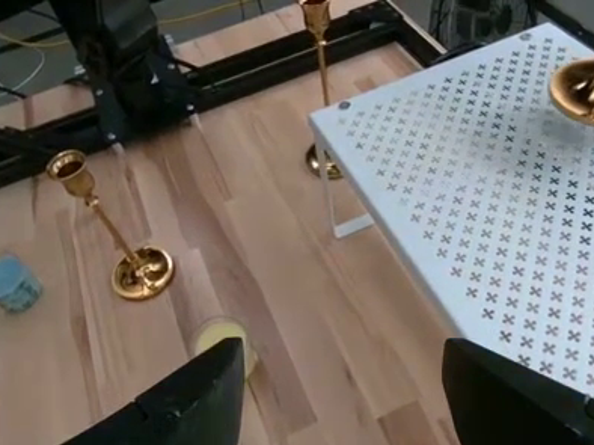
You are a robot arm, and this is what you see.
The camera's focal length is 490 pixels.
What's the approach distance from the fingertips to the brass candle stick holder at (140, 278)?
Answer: Approx. 0.376 meters
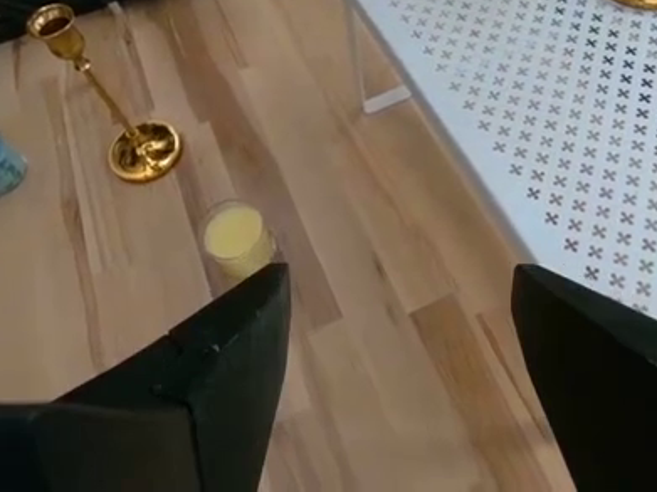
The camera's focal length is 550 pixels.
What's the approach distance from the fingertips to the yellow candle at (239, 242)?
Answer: Approx. 0.270 meters
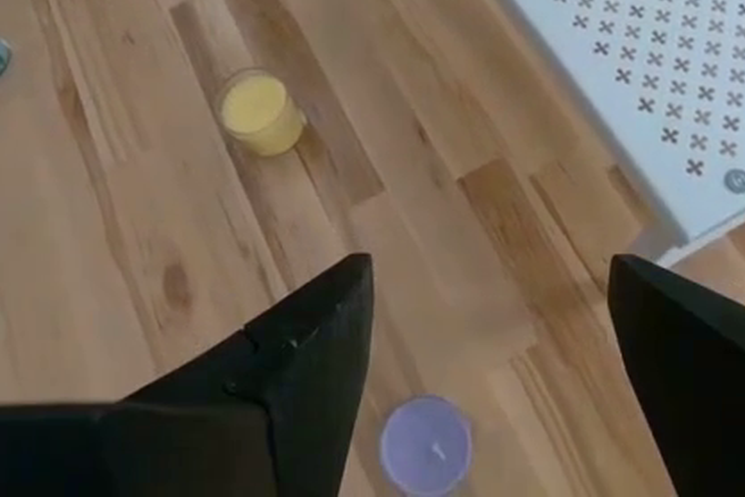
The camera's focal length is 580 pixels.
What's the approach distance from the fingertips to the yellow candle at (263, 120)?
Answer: Approx. 0.272 meters
